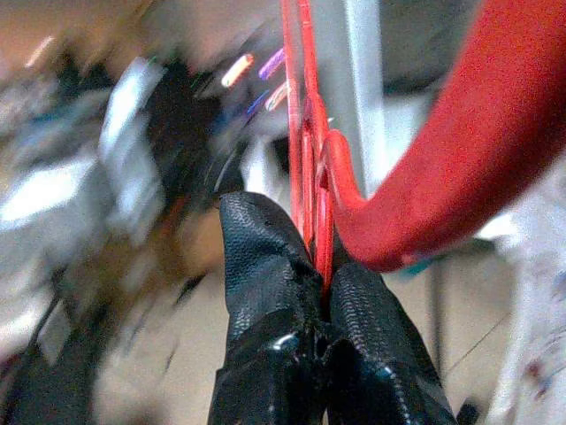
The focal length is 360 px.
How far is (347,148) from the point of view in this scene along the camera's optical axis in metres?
0.093

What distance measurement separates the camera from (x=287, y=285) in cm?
7.4

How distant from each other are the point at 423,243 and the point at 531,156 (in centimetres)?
2.4

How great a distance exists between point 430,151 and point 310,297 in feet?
0.120

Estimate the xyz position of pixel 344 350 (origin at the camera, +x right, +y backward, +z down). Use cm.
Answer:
(1.0, -6.2, 2.4)

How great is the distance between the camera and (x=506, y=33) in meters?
0.060

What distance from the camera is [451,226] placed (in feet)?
0.223

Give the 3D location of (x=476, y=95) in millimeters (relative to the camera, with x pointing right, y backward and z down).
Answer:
(35, -65, -20)

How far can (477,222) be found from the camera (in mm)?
68

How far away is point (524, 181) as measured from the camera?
6.7 cm

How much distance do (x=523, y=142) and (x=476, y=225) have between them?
17mm

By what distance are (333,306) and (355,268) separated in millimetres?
16

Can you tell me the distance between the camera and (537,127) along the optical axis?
6.0 centimetres

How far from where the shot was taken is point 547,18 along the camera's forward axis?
0.056m

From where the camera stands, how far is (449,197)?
0.221 ft

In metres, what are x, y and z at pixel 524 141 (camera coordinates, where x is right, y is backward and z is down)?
(0.041, -0.062, -0.011)

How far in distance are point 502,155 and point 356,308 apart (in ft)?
0.124

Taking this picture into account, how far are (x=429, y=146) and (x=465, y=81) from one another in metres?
0.013
